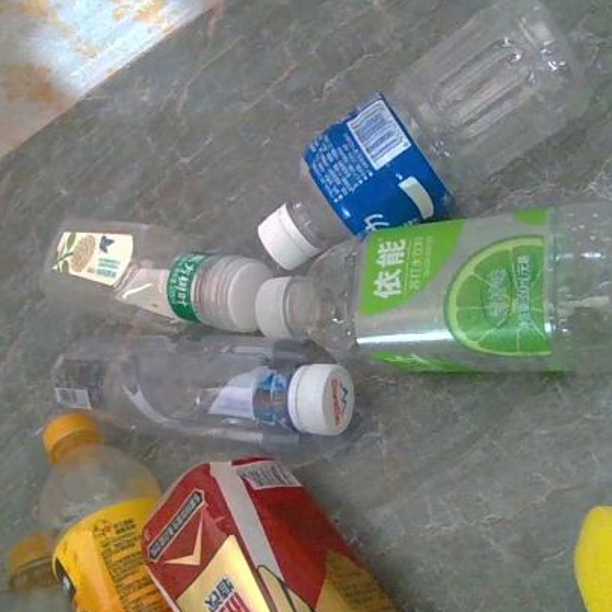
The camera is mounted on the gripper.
1. Panning a tight window horizontally from the orange juice bottle near (98, 497) toward the blue-labelled bottle near (502, 83): is that a pan to the right or left?
right
2. Which direction in the camera image, left or right, would you advise sending the gripper so it ends up farther from the blue-labelled bottle near (502, 83)?
left
3. In a coordinate system for this image where y increases upward, would the blue-labelled bottle near (502, 83) get a lower y value than the orange juice bottle near (98, 497)?
no
4. From the camera's perspective, if the gripper moves sideways to knock the orange juice bottle near (98, 497) aside, is the gripper side farthest from the orange juice bottle near (98, 497) its right or left?
right
